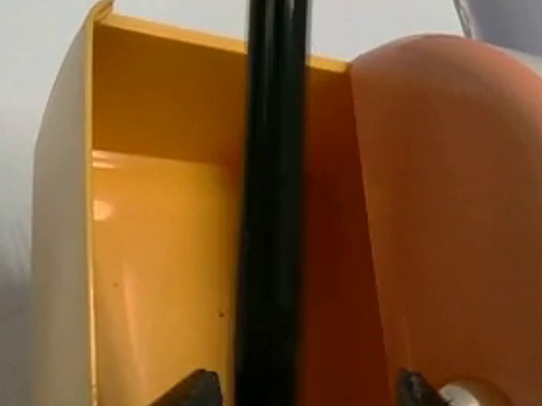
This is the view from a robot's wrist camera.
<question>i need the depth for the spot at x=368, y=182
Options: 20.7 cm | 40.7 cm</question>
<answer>20.7 cm</answer>
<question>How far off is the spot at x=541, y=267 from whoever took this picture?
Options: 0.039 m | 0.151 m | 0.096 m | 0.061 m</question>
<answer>0.151 m</answer>
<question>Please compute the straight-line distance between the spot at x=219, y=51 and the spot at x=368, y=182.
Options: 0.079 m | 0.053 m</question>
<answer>0.053 m</answer>
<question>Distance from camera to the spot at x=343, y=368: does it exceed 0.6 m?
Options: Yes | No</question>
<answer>No</answer>
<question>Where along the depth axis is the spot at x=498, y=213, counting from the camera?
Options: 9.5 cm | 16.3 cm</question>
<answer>16.3 cm</answer>
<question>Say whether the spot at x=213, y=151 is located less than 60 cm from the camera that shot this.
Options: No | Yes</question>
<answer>Yes</answer>
